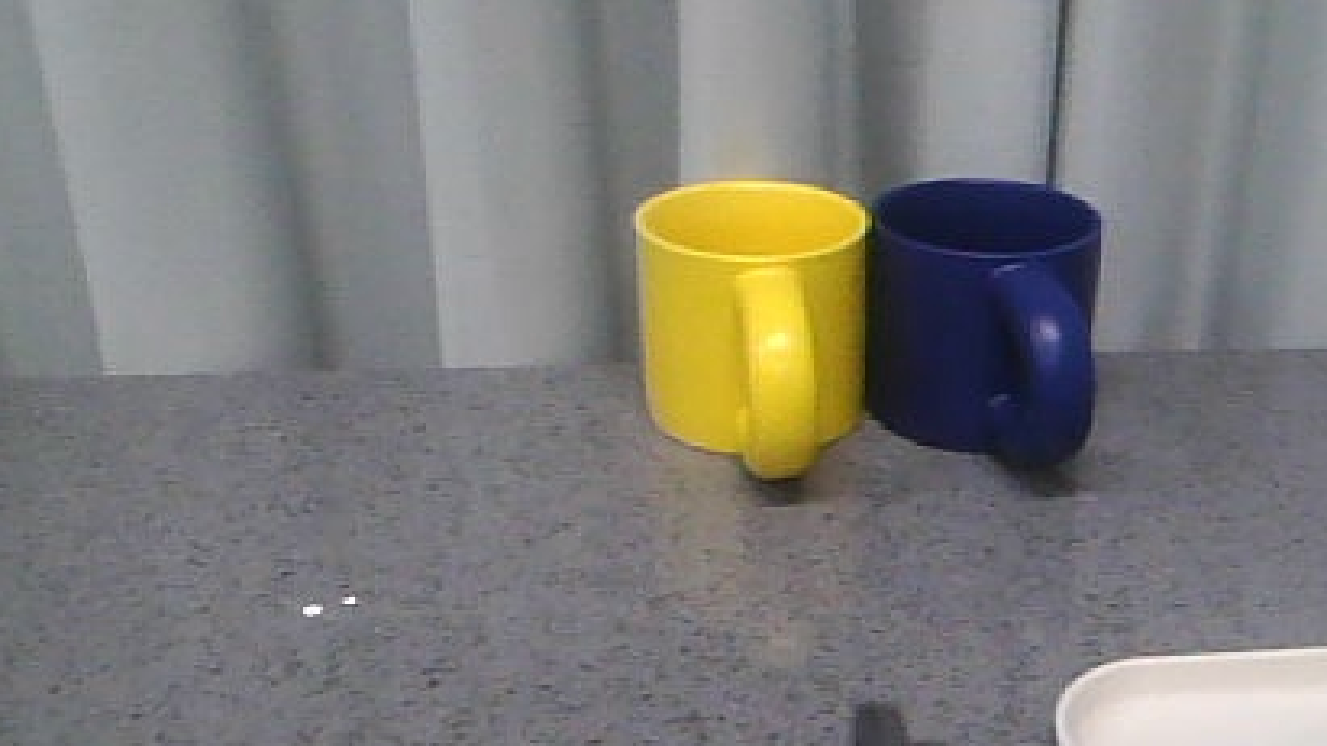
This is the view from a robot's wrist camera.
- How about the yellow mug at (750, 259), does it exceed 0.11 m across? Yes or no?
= no
